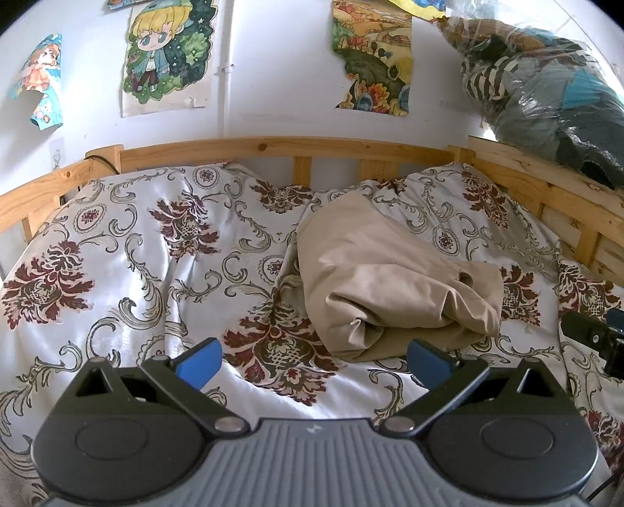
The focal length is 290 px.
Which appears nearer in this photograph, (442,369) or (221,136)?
(442,369)

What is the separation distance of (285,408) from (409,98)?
2.926 feet

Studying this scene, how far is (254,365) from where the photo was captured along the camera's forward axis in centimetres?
30.4

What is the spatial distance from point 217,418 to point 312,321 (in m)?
0.253

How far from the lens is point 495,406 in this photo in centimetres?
5.8

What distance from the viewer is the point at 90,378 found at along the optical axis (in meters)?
0.067

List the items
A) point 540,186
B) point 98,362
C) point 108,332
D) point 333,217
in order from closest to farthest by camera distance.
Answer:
point 98,362 < point 108,332 < point 333,217 < point 540,186

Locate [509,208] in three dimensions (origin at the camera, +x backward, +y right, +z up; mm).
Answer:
(-623, 516, 158)

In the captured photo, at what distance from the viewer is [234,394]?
0.245 metres

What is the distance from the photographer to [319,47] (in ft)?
2.056

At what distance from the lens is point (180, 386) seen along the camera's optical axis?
0.074m

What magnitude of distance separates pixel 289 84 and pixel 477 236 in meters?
0.615

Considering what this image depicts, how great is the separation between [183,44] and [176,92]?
0.146 metres

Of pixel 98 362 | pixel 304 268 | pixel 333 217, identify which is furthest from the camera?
pixel 333 217

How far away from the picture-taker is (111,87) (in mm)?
531

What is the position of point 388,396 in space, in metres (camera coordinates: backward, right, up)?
(-0.268, 0.076, -0.131)

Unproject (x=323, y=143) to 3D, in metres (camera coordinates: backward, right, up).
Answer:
(-0.709, 0.025, 0.330)

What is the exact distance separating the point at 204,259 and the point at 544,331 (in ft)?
1.900

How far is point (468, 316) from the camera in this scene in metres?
0.285

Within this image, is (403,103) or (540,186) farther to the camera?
(403,103)

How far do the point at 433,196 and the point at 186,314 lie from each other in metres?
0.597

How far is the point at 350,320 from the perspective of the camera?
0.271 meters

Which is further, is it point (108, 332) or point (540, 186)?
point (540, 186)
